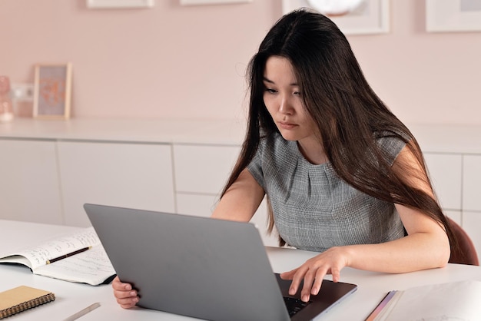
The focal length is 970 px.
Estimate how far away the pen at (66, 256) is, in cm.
236.6
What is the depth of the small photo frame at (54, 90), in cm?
421.3
